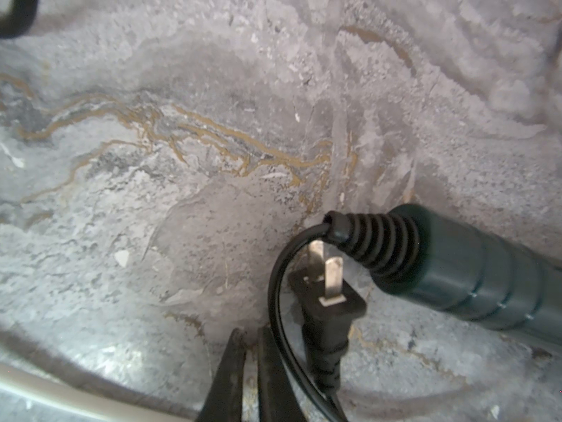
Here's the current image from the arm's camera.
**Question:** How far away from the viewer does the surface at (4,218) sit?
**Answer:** 2.9 inches

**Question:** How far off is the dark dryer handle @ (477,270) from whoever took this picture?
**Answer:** 3.6 inches

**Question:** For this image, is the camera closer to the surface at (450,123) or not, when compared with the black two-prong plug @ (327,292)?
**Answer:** Nope

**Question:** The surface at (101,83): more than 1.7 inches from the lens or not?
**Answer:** Yep

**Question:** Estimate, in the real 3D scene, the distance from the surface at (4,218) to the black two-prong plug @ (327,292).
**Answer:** 4.7 inches

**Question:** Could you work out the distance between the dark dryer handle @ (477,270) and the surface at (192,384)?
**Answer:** 4.5 inches

